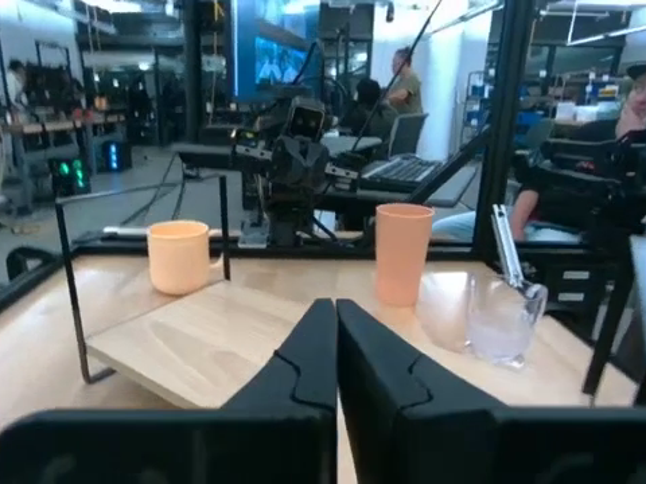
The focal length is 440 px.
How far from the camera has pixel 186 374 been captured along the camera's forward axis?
1.149 feet

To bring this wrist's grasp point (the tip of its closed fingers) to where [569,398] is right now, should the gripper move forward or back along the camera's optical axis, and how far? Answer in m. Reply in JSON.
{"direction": "forward", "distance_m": 0.307}

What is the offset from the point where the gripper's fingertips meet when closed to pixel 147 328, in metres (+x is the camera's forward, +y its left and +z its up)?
(0.312, 0.178, -0.066)

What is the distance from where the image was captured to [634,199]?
805 millimetres

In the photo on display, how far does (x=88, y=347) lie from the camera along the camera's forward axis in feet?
1.27

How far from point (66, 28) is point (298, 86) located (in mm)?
4993

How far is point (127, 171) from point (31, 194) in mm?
1031

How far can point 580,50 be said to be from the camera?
4.28m

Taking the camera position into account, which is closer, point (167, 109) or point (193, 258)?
point (193, 258)

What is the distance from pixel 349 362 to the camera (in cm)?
8.5

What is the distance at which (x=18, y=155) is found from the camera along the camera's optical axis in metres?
4.07

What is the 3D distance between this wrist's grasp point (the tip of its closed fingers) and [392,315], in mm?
478

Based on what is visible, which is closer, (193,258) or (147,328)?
(147,328)

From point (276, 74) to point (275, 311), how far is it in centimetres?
102.6

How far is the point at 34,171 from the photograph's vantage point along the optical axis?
4.29 m

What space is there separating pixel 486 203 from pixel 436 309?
0.928 feet

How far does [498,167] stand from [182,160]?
85.0 cm

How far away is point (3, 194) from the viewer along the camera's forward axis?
3971mm

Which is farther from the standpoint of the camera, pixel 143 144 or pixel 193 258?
pixel 143 144

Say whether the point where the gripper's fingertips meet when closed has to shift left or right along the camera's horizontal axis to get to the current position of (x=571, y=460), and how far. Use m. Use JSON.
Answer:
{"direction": "right", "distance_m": 0.018}

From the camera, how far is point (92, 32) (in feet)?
14.40

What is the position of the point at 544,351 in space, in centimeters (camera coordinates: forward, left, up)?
(50.4, -24.9, -12.4)

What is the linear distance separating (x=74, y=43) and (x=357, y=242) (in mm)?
5024

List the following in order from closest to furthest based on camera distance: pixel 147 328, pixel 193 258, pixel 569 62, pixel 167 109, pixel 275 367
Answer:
pixel 275 367 < pixel 147 328 < pixel 193 258 < pixel 569 62 < pixel 167 109

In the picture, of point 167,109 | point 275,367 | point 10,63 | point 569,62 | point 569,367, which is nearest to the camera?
point 275,367

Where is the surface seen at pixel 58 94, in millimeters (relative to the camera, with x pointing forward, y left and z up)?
(4372, 2765, 1542)

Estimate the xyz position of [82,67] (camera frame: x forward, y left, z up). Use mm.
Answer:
(4448, 2544, 1847)
